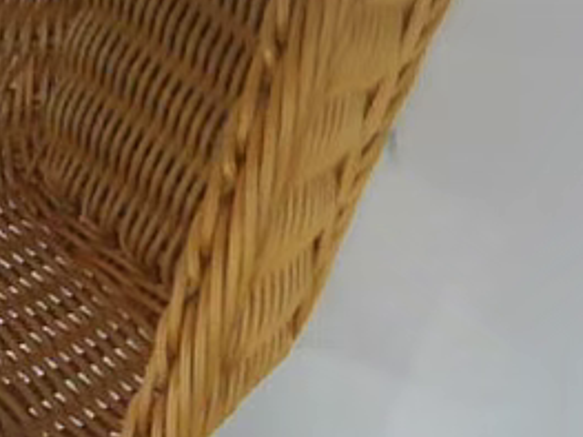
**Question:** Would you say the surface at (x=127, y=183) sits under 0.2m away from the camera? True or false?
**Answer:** false

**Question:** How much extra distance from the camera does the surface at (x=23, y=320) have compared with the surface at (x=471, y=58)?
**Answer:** I'd say 0.067m.

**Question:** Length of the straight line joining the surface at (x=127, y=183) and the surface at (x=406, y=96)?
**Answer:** About 0.111m.

